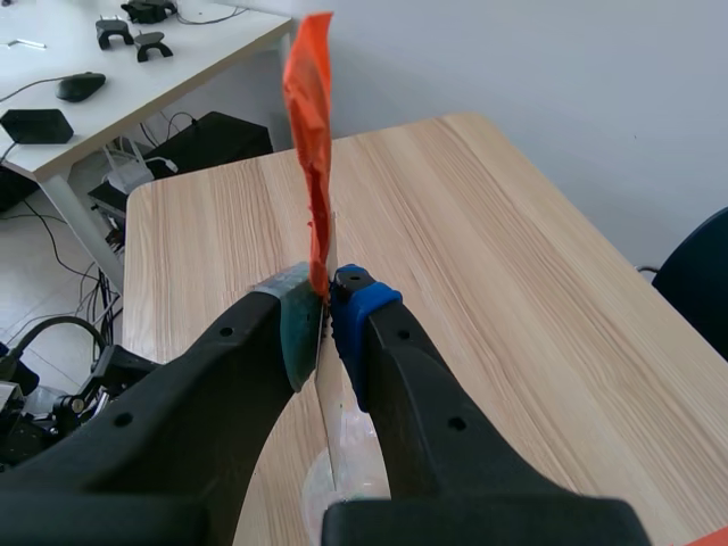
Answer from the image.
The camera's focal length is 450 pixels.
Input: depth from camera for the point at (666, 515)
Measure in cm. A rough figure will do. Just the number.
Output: 37
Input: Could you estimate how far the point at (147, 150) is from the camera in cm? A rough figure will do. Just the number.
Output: 152
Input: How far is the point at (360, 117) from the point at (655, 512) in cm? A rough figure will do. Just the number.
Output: 118
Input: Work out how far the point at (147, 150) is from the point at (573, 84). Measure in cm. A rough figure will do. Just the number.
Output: 134
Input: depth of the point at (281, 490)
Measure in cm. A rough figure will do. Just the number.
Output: 39
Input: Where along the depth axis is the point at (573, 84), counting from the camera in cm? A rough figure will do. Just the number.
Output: 89
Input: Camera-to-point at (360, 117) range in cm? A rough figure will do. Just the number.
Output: 131
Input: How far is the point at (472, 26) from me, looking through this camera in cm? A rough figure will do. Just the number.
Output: 94
